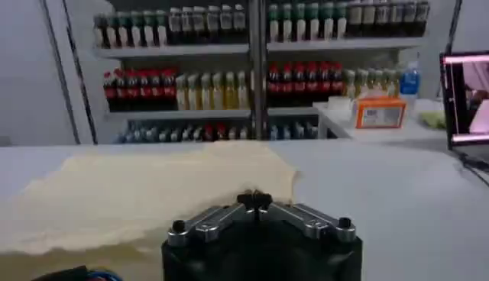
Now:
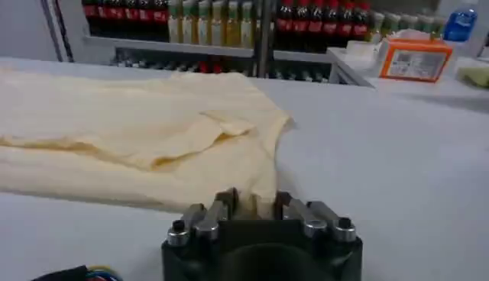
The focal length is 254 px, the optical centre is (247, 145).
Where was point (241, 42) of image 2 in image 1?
[239, 104]
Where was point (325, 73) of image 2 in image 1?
[313, 122]
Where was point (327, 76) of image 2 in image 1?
[316, 125]
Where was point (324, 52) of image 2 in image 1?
[310, 106]
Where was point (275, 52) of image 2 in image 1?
[269, 110]
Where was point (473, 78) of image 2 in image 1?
[428, 121]
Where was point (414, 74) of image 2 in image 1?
[382, 123]
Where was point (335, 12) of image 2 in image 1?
[314, 73]
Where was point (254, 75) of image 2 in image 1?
[253, 131]
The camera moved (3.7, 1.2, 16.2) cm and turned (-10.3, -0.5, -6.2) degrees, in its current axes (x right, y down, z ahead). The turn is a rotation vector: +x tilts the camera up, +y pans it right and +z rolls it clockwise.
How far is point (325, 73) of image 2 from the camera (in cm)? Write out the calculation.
In image 1: (313, 122)
Lens distortion: small
Without the rotation = (313, 122) rotated by (10.3, 0.5, 6.2) degrees = (322, 82)
Shift in y = 82 − 73 = 9 px, too small to triangulate
Estimated depth ≈ 141.5 cm
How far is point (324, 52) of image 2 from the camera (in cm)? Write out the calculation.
In image 1: (310, 106)
Lens distortion: small
Without the rotation = (310, 106) rotated by (10.3, 0.5, 6.2) degrees = (322, 65)
Shift in y = 65 − 52 = 13 px
Pixels from centre = 65 − 145 = -80 px
Depth = (focal length × move down − pixels from centre × move ahead) ÷ shift = (254 × 1.2 − (-80) × 16.2) ÷ 13 = (304.8 − (-1296)) ÷ 13 = 1600.8 ÷ 13 = 123.1 cm
